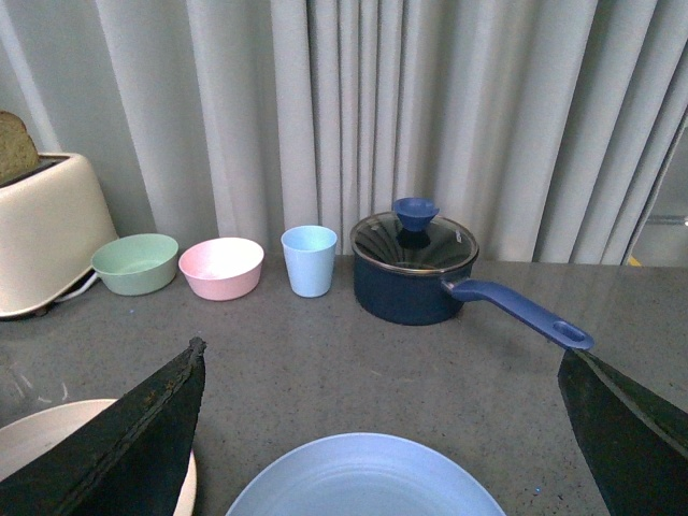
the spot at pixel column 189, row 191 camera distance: 69cm.
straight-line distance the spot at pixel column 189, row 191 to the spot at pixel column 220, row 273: 15cm.
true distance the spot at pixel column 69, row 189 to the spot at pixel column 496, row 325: 61cm.
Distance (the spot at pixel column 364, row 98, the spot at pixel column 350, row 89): 2cm.
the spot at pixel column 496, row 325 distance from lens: 56cm.
